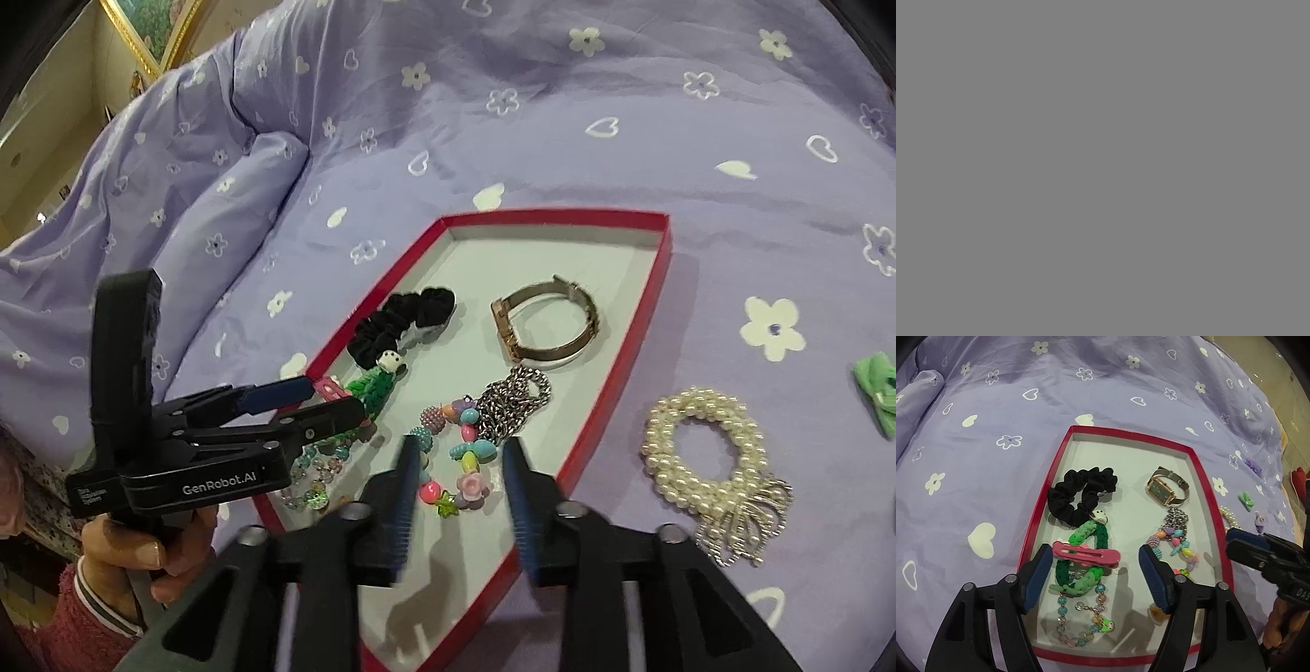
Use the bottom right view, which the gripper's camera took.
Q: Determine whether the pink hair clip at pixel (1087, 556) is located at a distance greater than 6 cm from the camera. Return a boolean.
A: true
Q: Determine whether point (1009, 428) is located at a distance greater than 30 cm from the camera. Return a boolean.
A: false
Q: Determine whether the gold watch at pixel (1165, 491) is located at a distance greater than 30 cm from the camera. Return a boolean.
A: false
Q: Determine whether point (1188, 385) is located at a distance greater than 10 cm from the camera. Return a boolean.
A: true
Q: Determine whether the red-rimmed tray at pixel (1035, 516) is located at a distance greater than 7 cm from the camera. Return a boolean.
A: true
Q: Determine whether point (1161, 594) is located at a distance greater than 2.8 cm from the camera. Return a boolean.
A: true
